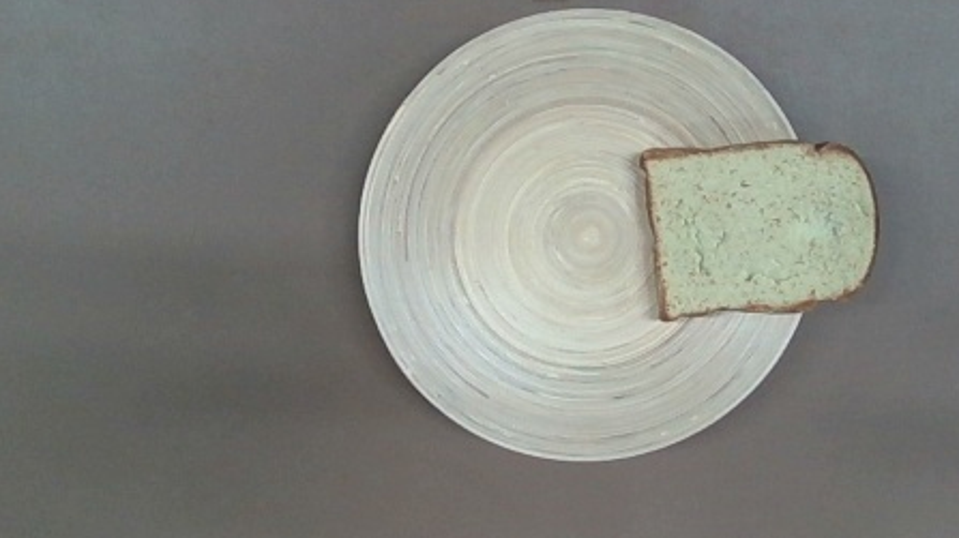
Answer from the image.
> Say the depth of the plate @ (533, 299). Roughly is fine. Use a full sentence.
In camera coordinates, the plate @ (533, 299) has a depth of 581mm.
> 200mm wide hole, the bread @ (756, 226) pass or not
True or false?
true
